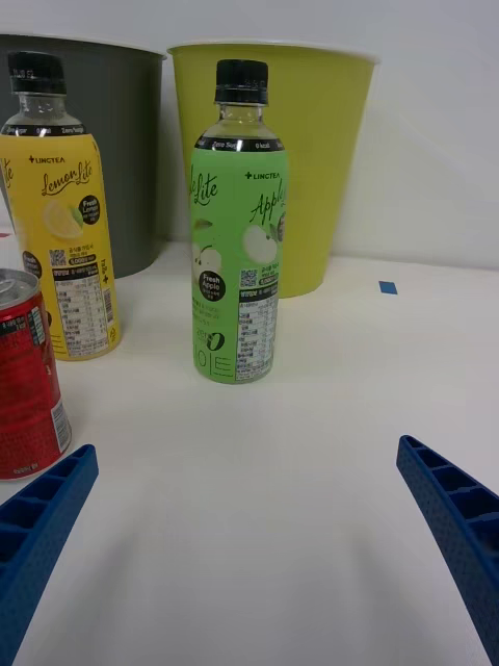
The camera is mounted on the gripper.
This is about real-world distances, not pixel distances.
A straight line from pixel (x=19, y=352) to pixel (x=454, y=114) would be 0.525 m long.
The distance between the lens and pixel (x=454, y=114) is 0.476 m.
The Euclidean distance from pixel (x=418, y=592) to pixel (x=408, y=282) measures 0.393 m.
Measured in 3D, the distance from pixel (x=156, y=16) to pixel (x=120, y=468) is 0.494 m.
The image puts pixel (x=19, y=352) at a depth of 0.190 m.
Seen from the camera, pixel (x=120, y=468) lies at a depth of 0.235 m.
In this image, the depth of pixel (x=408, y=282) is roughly 0.508 m.
